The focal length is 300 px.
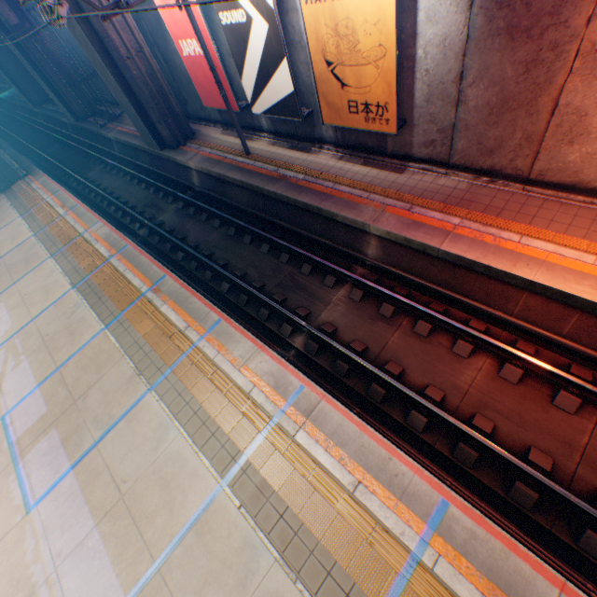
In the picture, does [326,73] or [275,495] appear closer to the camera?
[275,495]

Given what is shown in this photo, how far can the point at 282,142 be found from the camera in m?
12.6

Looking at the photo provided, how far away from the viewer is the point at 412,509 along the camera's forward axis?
4672 millimetres

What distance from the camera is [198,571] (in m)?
4.91

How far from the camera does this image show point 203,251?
37.9 ft

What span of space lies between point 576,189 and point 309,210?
688 centimetres

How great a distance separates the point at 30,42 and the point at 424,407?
99.0ft

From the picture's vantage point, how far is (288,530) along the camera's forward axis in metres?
4.93

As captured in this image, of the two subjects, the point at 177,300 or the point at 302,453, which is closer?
the point at 302,453

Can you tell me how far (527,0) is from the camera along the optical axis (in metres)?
5.39

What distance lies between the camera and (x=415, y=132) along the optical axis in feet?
28.1

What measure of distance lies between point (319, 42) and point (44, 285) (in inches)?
480

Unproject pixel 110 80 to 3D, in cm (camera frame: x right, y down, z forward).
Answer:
(-832, -964, 1321)

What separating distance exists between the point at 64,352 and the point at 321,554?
8.63 metres

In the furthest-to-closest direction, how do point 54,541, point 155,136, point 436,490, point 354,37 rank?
point 155,136 → point 354,37 → point 54,541 → point 436,490

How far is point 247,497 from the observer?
5.36 meters

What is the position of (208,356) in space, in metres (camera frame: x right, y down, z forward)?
(-2.21, 1.43, 7.34)

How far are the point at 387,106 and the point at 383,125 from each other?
20.3 inches

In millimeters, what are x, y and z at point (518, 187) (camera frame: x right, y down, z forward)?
(5655, -2845, 7684)

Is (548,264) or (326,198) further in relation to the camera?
(326,198)

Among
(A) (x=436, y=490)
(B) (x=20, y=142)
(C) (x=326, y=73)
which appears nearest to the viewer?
(A) (x=436, y=490)

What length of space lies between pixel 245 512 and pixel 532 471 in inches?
199

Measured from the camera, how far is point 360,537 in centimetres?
463
